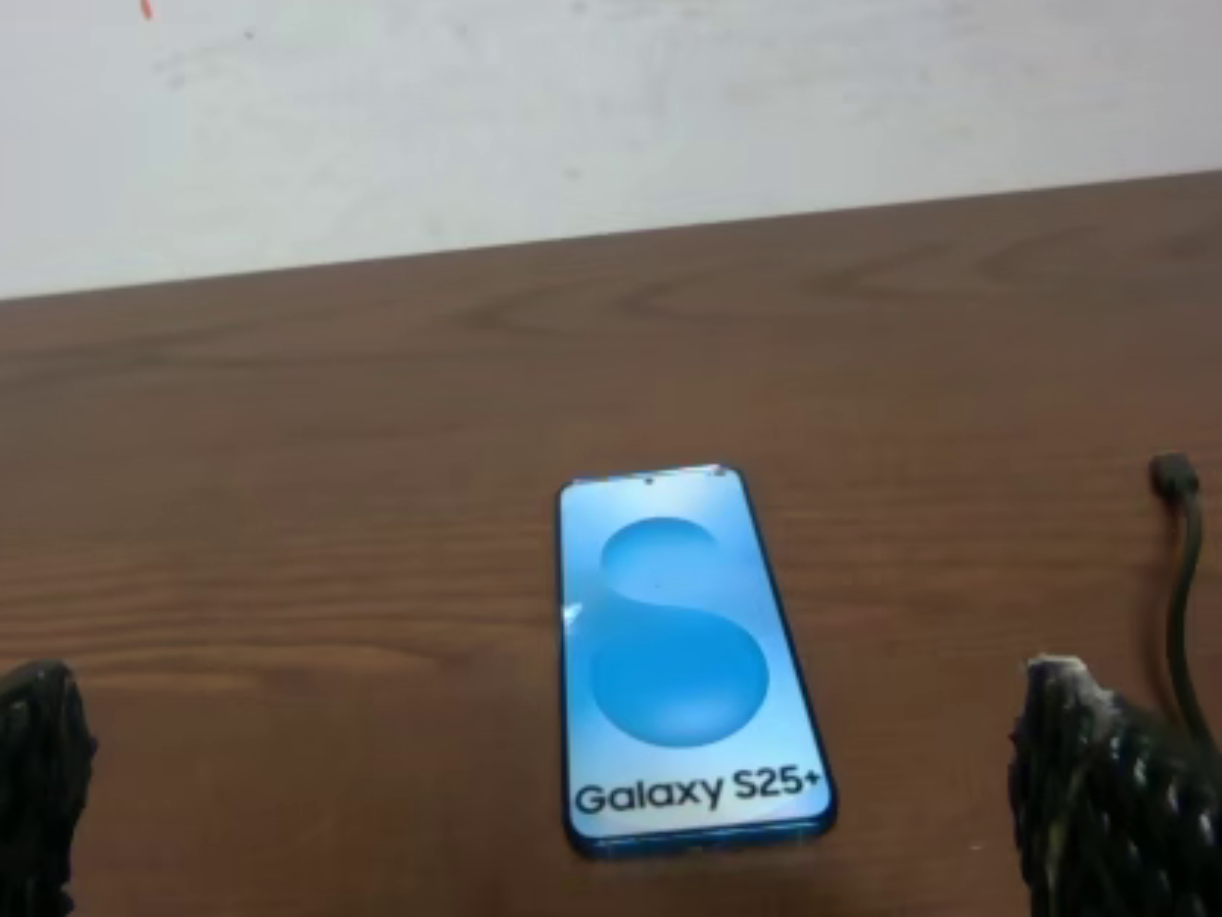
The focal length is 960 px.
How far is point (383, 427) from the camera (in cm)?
44.7
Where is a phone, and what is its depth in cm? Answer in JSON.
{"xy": [694, 756], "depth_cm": 27.0}
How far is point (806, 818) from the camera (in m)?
0.252
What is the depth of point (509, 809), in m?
0.272
